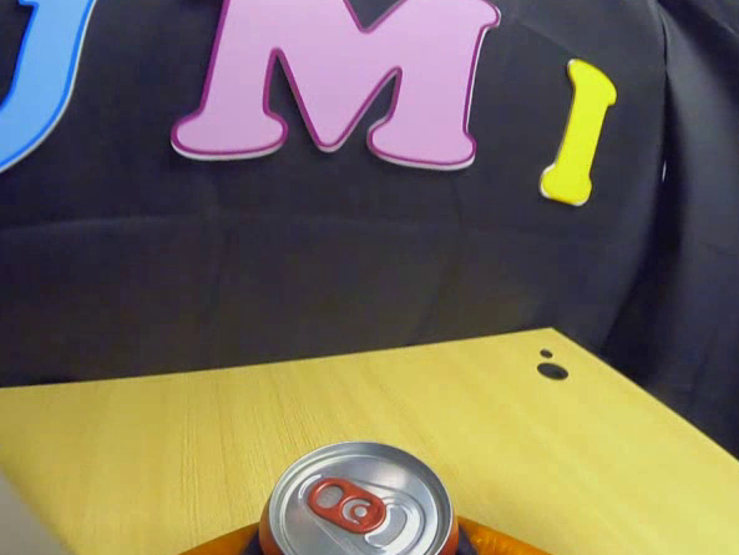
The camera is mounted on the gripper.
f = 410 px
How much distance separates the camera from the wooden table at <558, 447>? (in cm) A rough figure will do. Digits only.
42
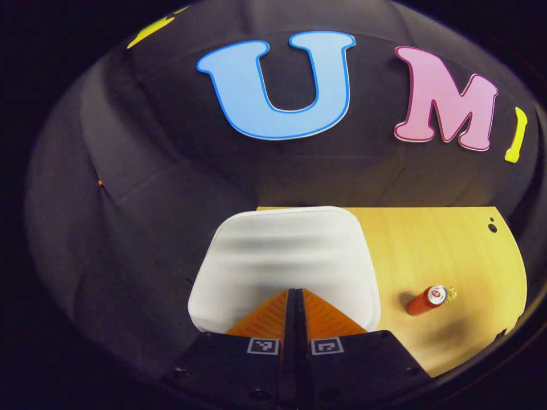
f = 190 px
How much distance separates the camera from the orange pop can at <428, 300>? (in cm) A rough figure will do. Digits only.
22
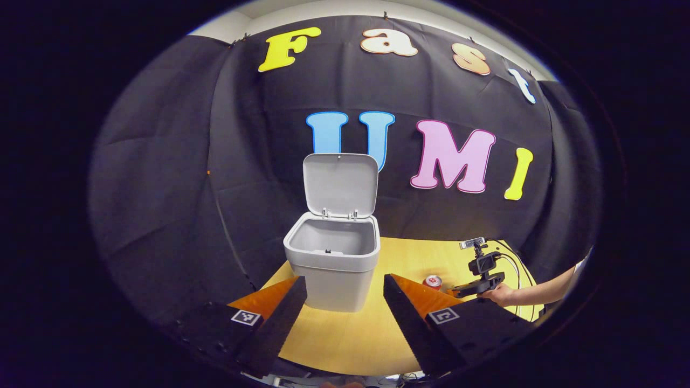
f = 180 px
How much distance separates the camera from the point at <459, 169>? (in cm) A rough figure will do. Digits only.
58
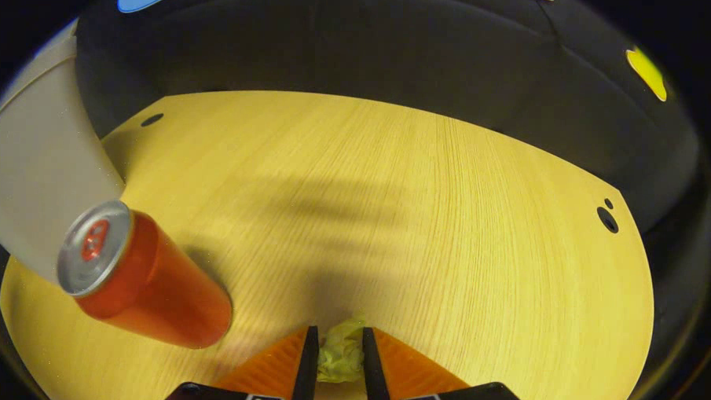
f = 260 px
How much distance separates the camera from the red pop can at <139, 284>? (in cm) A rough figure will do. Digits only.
7
